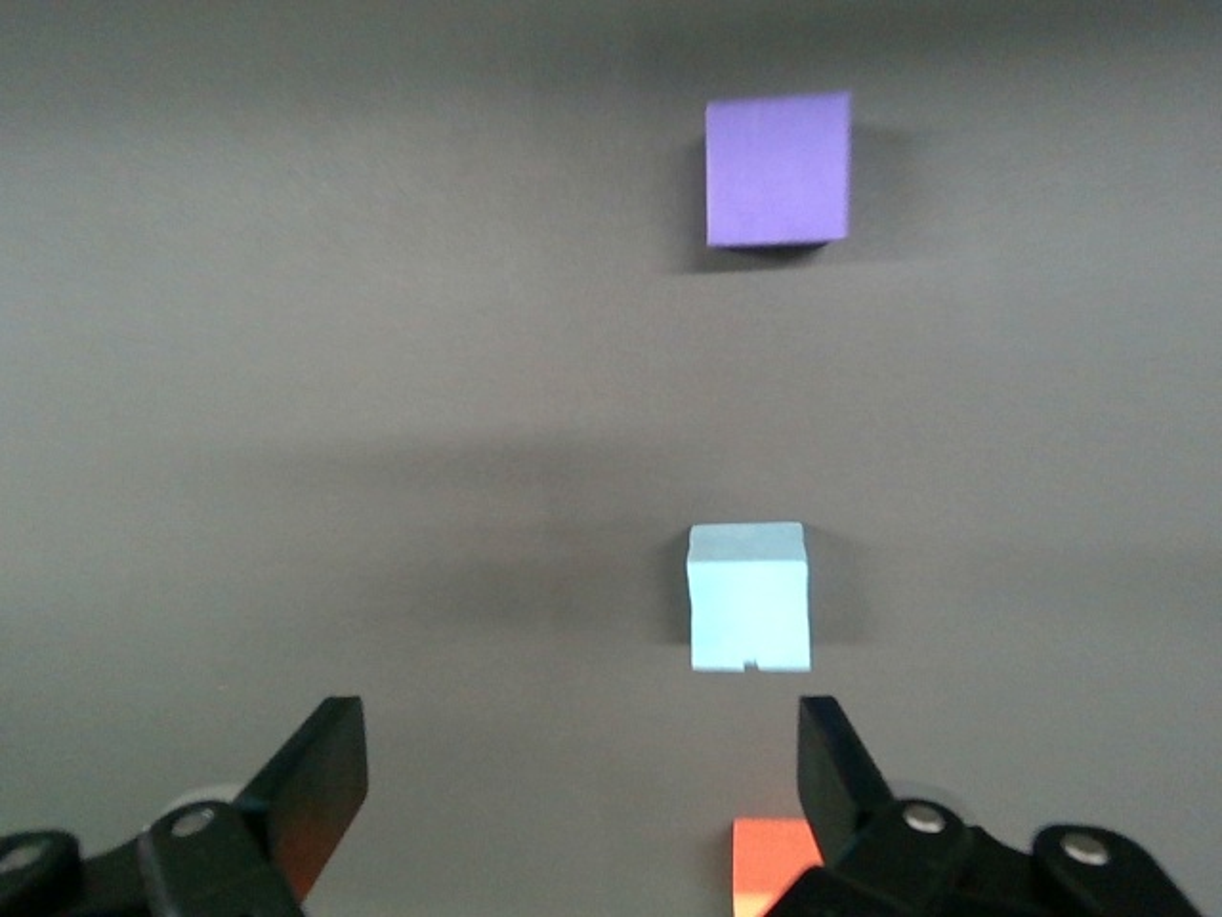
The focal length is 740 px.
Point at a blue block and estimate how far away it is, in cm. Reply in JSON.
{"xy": [749, 598], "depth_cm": 35.6}
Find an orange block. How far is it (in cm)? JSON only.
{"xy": [774, 866], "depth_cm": 43.5}
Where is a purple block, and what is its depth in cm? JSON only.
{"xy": [778, 170], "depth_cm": 32.7}
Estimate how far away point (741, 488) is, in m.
0.418
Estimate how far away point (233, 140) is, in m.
0.415
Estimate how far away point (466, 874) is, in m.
0.514
